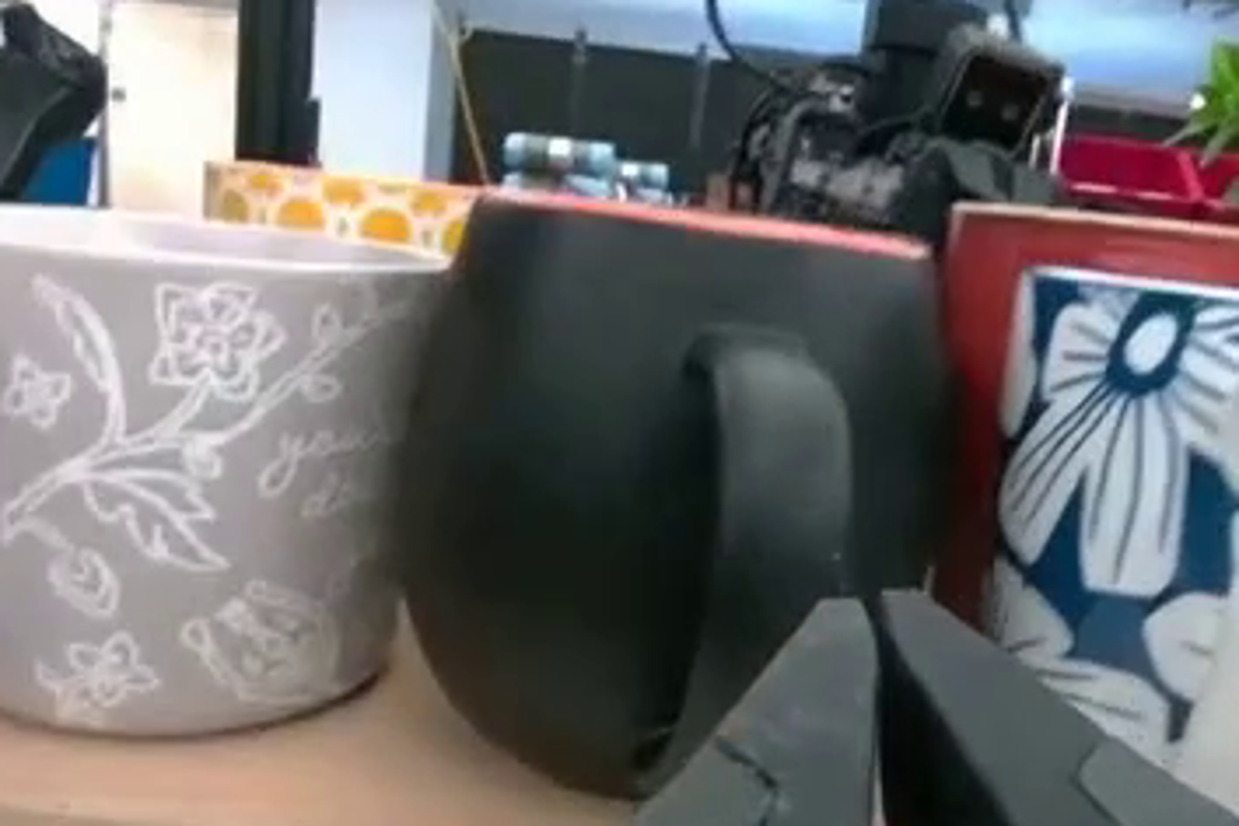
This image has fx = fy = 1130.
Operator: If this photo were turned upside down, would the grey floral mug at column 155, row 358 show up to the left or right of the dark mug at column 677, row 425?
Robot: right
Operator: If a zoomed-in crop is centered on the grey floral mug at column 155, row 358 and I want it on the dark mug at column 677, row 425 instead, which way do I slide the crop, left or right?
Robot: right
